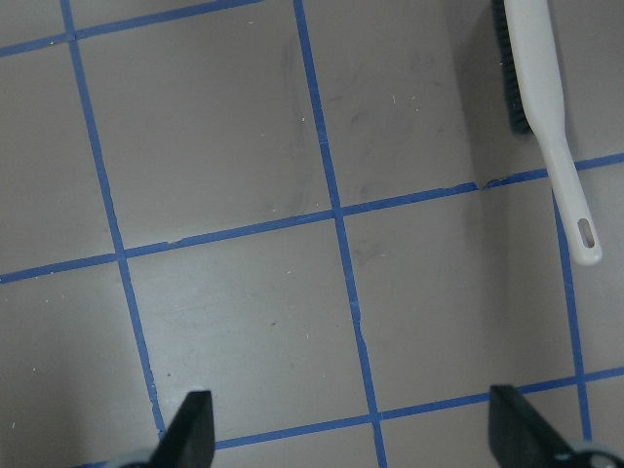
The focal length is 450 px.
Estimate the actual length of the brush handle at column 577, row 221.
About 12.1 centimetres
How far from the camera would you say the brush handle at column 577, row 221 is?
About 41.4 centimetres
